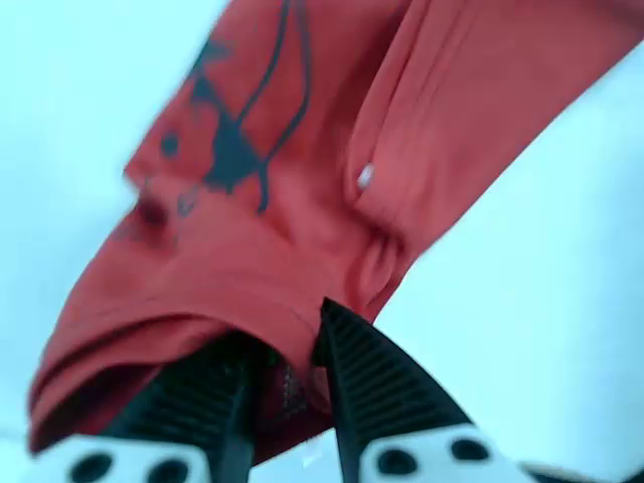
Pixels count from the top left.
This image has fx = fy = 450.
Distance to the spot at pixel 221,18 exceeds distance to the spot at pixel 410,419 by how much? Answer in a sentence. The camera's distance to the spot at pixel 221,18 is greater than its distance to the spot at pixel 410,419 by 11.0 cm.
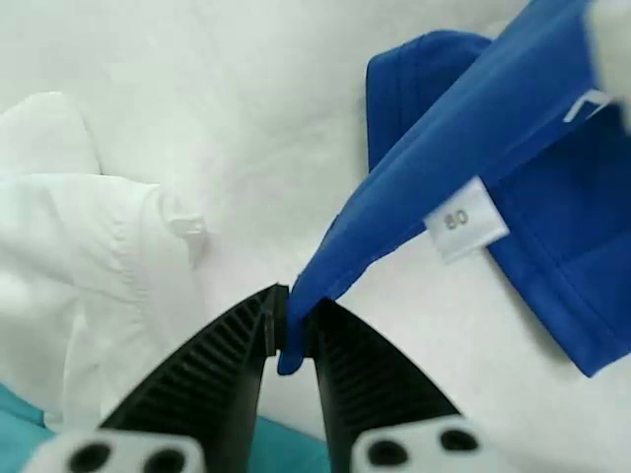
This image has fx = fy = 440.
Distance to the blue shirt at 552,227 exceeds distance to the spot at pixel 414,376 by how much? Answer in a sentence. The camera's distance to the blue shirt at 552,227 is greater than its distance to the spot at pixel 414,376 by 8.7 cm.
